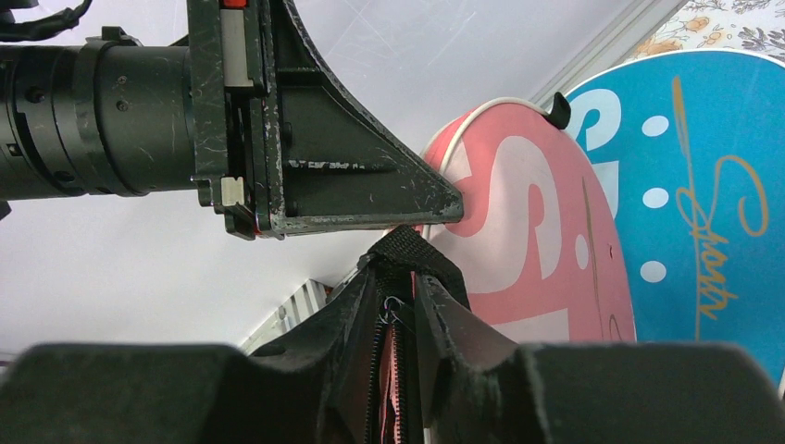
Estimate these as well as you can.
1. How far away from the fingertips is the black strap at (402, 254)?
The gap is 0.3 inches.
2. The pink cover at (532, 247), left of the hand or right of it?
Right, that's it.
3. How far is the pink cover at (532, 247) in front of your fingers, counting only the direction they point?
Something like 1.4 inches.
